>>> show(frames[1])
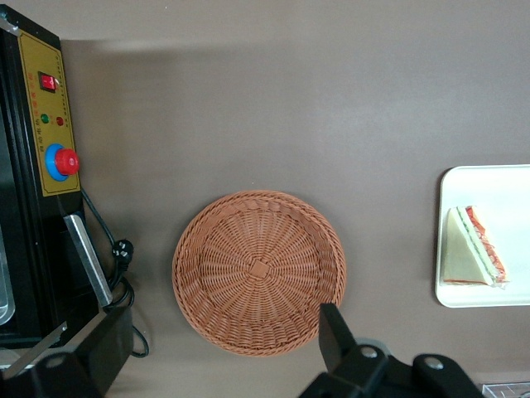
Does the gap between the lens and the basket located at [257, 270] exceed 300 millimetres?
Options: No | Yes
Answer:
Yes
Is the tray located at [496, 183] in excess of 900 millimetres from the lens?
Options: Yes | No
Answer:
No
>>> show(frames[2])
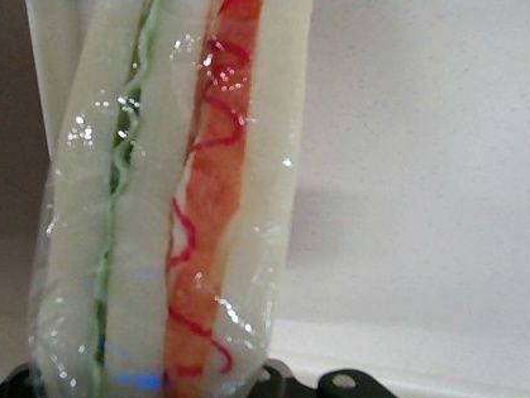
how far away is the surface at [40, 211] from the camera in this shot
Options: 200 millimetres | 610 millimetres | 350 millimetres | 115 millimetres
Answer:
200 millimetres
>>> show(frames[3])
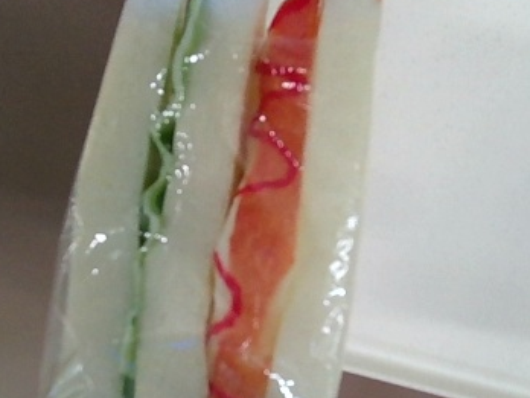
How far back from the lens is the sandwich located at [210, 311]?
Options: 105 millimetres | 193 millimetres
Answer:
105 millimetres
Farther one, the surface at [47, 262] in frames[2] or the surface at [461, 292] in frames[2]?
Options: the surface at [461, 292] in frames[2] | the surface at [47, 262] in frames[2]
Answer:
the surface at [461, 292] in frames[2]
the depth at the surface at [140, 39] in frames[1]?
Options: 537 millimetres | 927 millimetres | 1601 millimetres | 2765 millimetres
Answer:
537 millimetres
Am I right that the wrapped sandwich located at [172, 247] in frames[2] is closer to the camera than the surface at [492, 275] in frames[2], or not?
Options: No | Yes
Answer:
Yes
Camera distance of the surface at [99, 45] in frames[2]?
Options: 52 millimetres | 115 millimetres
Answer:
115 millimetres
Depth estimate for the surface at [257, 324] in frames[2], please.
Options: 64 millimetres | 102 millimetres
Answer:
102 millimetres
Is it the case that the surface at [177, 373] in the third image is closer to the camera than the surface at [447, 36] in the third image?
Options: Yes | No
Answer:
Yes
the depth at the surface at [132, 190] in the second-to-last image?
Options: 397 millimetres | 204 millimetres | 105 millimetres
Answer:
105 millimetres
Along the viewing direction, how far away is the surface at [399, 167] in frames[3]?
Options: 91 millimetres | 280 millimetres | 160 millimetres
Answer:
280 millimetres
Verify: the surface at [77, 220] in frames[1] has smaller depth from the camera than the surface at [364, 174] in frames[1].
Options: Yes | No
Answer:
Yes
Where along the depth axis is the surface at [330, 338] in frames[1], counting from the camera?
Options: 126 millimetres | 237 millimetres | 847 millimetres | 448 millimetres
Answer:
126 millimetres
